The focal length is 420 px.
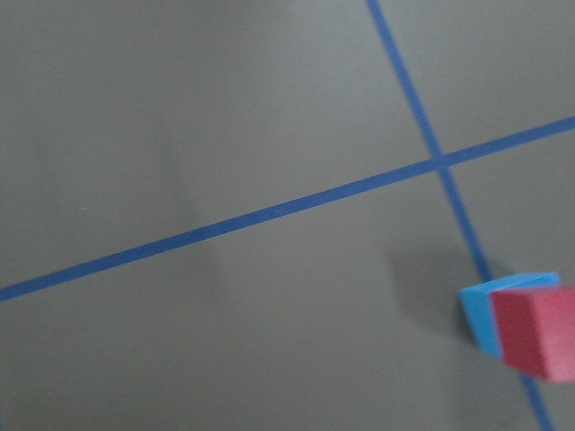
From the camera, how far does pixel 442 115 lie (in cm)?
34.4

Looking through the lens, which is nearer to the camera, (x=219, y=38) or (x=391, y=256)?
(x=391, y=256)

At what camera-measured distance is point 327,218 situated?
33.5 cm

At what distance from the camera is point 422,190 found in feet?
1.104

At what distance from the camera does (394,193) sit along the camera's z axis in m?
0.337

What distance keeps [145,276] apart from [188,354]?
0.069 metres

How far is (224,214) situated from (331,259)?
0.092 m

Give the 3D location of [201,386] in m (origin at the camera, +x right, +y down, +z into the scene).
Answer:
(-0.066, 0.131, 0.321)

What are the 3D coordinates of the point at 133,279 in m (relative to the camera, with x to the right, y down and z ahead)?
(-0.121, 0.050, 0.332)

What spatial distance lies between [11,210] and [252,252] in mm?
199

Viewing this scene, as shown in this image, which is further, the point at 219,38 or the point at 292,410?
the point at 219,38

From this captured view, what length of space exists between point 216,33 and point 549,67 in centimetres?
27.8

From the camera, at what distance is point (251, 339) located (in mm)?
325

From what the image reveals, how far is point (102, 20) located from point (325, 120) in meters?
0.209

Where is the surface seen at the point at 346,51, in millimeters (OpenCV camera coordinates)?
(49, -137, 352)

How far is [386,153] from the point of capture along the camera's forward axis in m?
0.341

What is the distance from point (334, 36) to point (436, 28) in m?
0.085

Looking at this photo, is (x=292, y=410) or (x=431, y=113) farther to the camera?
(x=431, y=113)

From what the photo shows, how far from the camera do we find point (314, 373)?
1.053 feet

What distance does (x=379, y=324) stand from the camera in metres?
0.325

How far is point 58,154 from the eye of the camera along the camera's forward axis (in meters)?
0.345
